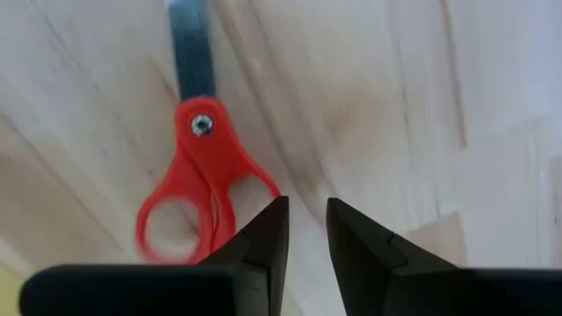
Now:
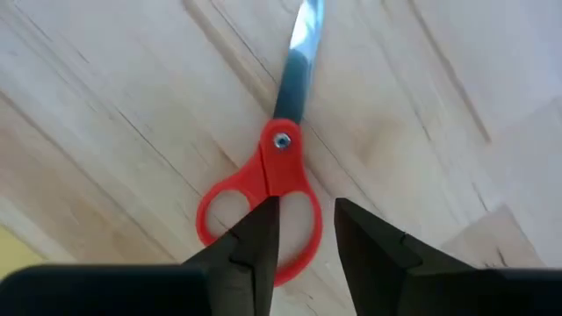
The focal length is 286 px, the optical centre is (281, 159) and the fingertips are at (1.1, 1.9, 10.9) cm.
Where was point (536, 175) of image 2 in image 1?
[494, 190]
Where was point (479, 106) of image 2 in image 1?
[467, 106]
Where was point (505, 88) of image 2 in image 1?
[499, 92]
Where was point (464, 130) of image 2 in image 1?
[444, 128]
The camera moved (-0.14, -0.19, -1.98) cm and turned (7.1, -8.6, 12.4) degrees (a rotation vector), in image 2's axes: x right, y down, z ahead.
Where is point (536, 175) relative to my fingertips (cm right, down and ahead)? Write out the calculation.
Match in image 1: (494, 190)
Lens distortion: small
Corrected for the turn = (494, 190) rotated by (-7.1, 8.6, -12.4) degrees = (579, 174)
Shift in x = 579 - 536 = 43 px
Pixels from centre = 579 - 281 = 298 px
Depth = (focal length * move right - pixels from centre * move ahead) / shift = (286 * (-0.14) - 298 * (-1.98)) / 43 = (-40.04 - (-590.04)) / 43 = 550 / 43 = 12.8 cm
Right of the camera ~ 11.6 cm
Down from the camera ~ 0.8 cm
Offset = (right, down, depth) - fingertips = (11.6, 0.8, 12.8) - (1.1, 1.9, 10.9) = (10.5, -1.1, 1.9) cm
Between the fingers? no
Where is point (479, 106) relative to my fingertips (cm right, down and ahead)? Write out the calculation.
Match in image 1: (467, 106)
Lens distortion: small
Corrected for the turn = (467, 106) rotated by (-7.1, 8.6, -12.4) degrees = (515, 91)
Shift in x = 515 - 479 = 36 px
Pixels from centre = 515 - 281 = 234 px
Depth = (focal length * move right - pixels from centre * move ahead) / shift = (286 * (-0.14) - 234 * (-1.98)) / 36 = (-40.04 - (-463.32)) / 36 = 423.28 / 36 = 11.8 cm
Right of the camera = (x - centre x) * depth / focal length = (479 - 281) * 11.8 / 286 = 8.2 cm
Down from the camera = (y - centre y) * depth / focal length = (106 - 159) * 11.8 / 286 = -2.2 cm
Offset = (right, down, depth) - fingertips = (8.2, -2.2, 11.8) - (1.1, 1.9, 10.9) = (7.1, -4.1, 0.9) cm
Between the fingers? no
